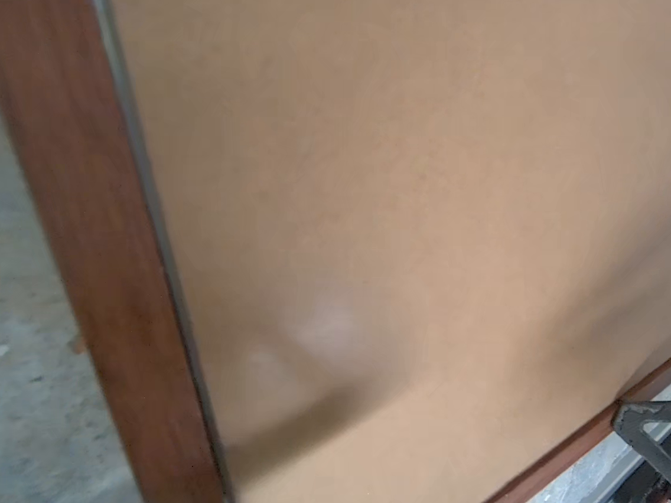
Say the depth of the point at (x=15, y=251). Answer in a sentence.
=> The point at (x=15, y=251) has a depth from the camera of 3 in.
Camera distance of the point at (x=391, y=277)? Answer in a sentence.
=> The point at (x=391, y=277) appears at a camera distance of 4 in.
Which has the larger distance to the camera, the point at (x=462, y=2) or the point at (x=68, y=222)? Answer in a sentence.
=> When the point at (x=462, y=2) and the point at (x=68, y=222) are compared by camera distance, the farther is the point at (x=462, y=2).
